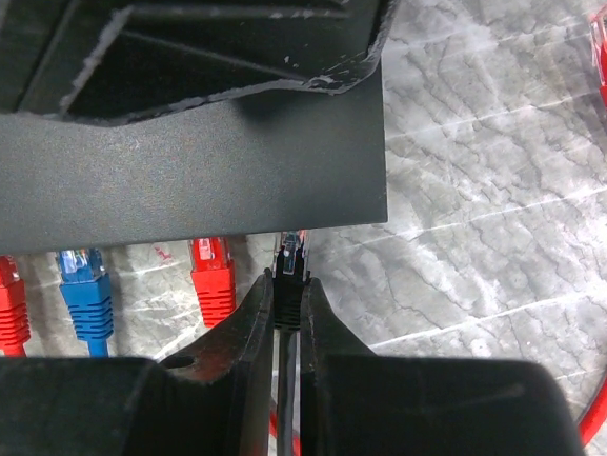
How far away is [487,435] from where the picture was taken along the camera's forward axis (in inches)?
1.18

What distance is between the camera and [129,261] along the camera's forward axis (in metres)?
0.150

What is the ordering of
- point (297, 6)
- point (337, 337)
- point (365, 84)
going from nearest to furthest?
point (297, 6), point (337, 337), point (365, 84)

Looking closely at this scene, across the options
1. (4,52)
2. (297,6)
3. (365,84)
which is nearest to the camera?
(4,52)

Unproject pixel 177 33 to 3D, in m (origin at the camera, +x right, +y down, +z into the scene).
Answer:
(-0.020, -0.031, 0.066)

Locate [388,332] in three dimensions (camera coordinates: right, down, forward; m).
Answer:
(0.033, 0.040, 0.159)

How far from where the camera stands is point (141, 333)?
0.156m

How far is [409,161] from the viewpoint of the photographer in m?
0.146

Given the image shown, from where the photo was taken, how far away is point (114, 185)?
12.0 cm

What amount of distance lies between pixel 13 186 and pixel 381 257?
0.120 metres

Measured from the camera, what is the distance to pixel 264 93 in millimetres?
115

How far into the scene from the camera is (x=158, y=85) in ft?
0.225

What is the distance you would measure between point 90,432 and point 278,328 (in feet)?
0.266

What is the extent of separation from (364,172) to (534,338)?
10.3 cm

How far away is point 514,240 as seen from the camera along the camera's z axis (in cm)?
15.2

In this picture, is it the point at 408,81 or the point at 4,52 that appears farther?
the point at 408,81

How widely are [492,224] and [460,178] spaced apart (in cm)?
2.2

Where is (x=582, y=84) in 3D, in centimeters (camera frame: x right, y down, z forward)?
(9.6, -4.9, 14.2)

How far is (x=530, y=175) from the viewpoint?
0.148m

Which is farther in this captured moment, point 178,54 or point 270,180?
point 270,180

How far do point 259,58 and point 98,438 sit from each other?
0.071 meters

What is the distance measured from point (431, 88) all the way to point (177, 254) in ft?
0.349

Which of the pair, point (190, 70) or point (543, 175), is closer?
point (190, 70)
